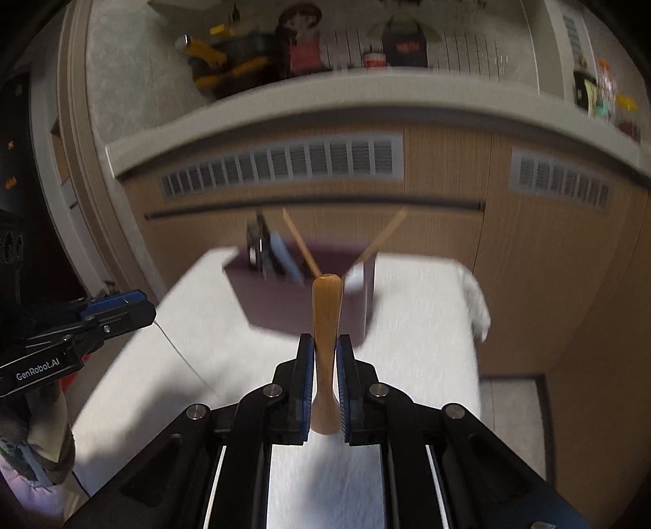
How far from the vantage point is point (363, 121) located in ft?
1.13

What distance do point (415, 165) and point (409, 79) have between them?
0.480 feet

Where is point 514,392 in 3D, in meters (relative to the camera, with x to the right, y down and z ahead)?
(0.668, 0.407, 0.620)

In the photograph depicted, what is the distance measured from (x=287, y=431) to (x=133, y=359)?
0.41 metres

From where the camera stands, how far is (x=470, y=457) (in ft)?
0.14

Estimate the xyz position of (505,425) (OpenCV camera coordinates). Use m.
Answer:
(0.586, 0.480, 0.541)

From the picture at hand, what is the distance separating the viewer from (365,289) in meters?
0.26

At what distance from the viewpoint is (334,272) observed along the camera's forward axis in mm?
330

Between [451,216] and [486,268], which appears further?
[486,268]

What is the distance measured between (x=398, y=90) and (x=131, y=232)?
32.37 inches

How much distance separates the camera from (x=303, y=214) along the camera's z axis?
1.579ft

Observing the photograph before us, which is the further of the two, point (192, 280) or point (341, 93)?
point (192, 280)

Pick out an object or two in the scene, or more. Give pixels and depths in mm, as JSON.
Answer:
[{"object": "wooden utensil", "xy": [324, 326], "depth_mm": 114}, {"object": "purple holder", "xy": [276, 301], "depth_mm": 297}]

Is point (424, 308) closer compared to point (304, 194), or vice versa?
point (424, 308)

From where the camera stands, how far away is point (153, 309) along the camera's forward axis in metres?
0.14

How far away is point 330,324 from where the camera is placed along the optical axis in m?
0.11

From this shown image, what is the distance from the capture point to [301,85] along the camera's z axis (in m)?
0.31
